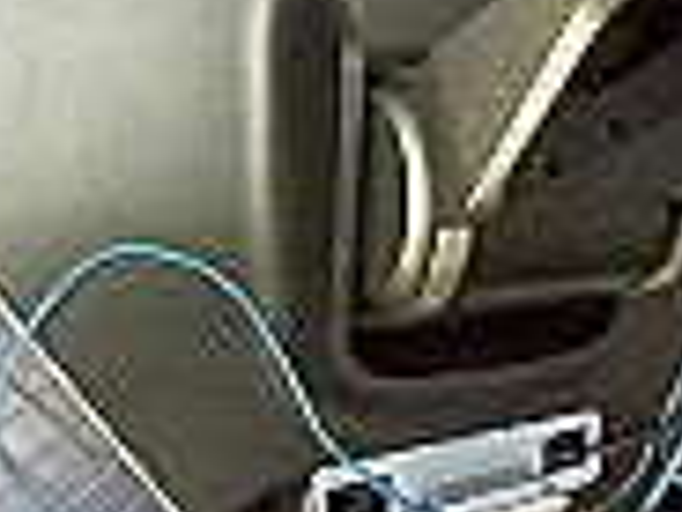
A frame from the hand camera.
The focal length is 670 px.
[request] I need the actual distance from the spot at (122,322) to the spot at (263,85), not the on-screen one. I need it in meters. Roughly is fine. Reply in plain English.
[reply] The spot at (263,85) lies at a distance from the spot at (122,322) of about 0.13m.
[request] I need the actual distance from the spot at (648,330) to the spot at (485,396), not the on-screen one. I need it in meters. Roughly is fine. Reply in plain English.
[reply] The spot at (485,396) lies at a distance from the spot at (648,330) of about 0.14m.
[request] I need the actual distance from the spot at (159,448) to the spot at (92,307), not the on-screen one. I need it in meters. Roughly is fine. Reply in plain English.
[reply] The spot at (92,307) lies at a distance from the spot at (159,448) of about 0.08m.
[request] Is the spot at (159,448) nearer the camera than the spot at (648,330) is?
[reply] Yes
[request] I need to know if the spot at (92,307) is closer than 0.7m to the camera.
[reply] Yes
[request] Am I right that the spot at (300,359) is closer to the camera than the spot at (485,396), or not?
[reply] Yes
